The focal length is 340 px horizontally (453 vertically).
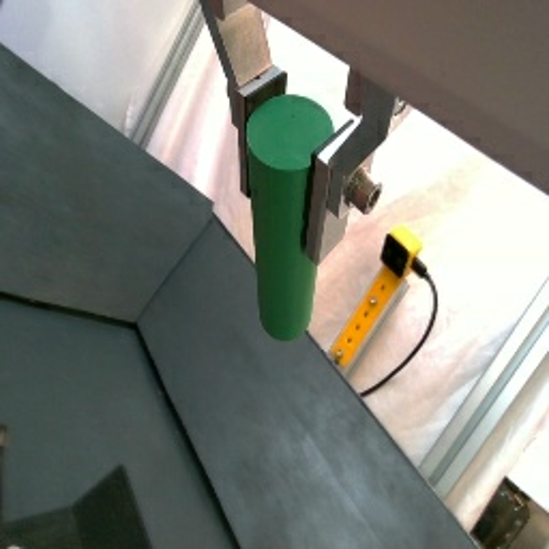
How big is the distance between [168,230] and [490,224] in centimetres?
49.1

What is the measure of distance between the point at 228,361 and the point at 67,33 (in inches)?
31.22

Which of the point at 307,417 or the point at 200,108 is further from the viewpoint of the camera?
the point at 200,108

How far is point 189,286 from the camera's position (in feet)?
1.76

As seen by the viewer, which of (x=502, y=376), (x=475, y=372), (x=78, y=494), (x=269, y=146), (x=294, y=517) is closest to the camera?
(x=269, y=146)

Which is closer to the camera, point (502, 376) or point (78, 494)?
point (78, 494)

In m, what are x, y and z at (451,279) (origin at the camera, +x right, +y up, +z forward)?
(0.273, -0.003, 0.497)

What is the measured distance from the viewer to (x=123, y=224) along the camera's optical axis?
1.582 feet

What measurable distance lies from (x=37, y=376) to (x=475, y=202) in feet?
1.92

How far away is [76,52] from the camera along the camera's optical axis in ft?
2.80

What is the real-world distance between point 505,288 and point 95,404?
52.7 centimetres

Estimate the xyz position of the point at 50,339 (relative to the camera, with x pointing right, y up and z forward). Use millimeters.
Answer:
(-241, -52, 369)

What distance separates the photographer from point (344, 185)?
0.11 meters

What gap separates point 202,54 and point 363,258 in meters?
0.64

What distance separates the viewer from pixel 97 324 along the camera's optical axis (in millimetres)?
445

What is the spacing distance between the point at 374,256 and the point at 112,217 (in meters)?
0.40

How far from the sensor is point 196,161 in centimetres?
83.8

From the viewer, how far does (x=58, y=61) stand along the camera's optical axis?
837mm

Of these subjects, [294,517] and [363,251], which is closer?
[294,517]

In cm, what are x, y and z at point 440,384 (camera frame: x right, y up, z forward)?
(24.7, -11.6, 47.7)

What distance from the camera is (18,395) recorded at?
29.7cm

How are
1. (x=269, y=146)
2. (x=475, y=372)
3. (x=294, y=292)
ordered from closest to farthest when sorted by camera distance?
(x=269, y=146) → (x=294, y=292) → (x=475, y=372)

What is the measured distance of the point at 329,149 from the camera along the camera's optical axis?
11.0 centimetres
